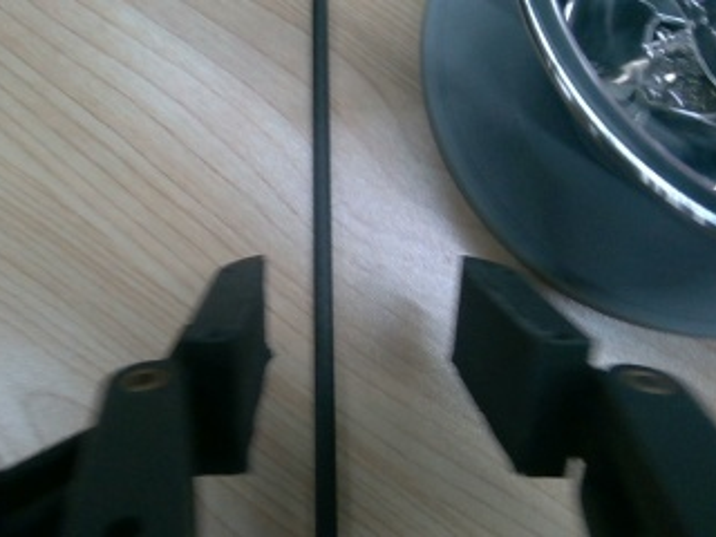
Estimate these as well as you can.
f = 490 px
**Please tell me whether pixel <470, 180> or pixel <233, 410> is farther from the camera.
(A) pixel <233, 410> (B) pixel <470, 180>**
(B)

**Please tell me whether pixel <285, 112> or pixel <504, 341> is farther from the camera.
(A) pixel <285, 112> (B) pixel <504, 341>**
(A)

**Along the viewing direction, how far away is pixel <392, 224>?
(A) 0.21 m (B) 0.14 m (C) 0.09 m**
(B)

**Less than 0.2 m from the camera: is that where pixel <327, 325> is?
(A) No (B) Yes**
(B)

**Distance of pixel <233, 410> relative to pixel <392, 224>?
(A) 0.02 m (B) 0.05 m (C) 0.03 m (D) 0.08 m**
(D)

